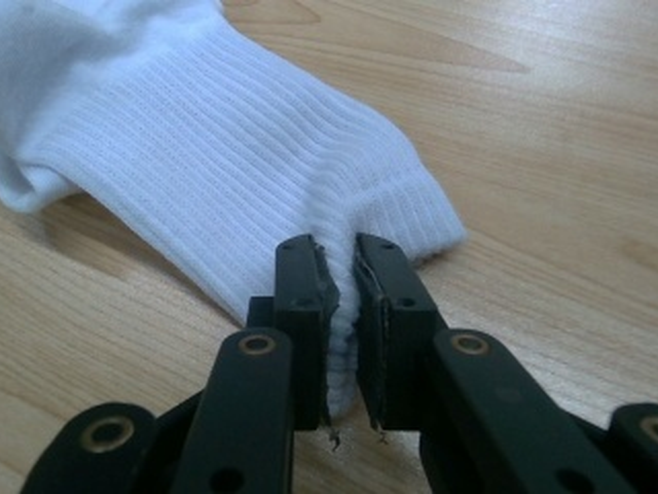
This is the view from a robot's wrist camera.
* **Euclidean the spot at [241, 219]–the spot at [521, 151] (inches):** 3
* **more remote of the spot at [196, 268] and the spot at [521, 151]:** spot at [521, 151]
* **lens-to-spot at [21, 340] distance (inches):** 4
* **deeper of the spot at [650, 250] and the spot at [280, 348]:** spot at [650, 250]
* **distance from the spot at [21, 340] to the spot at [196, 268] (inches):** 2
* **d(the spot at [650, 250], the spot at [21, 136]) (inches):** 6
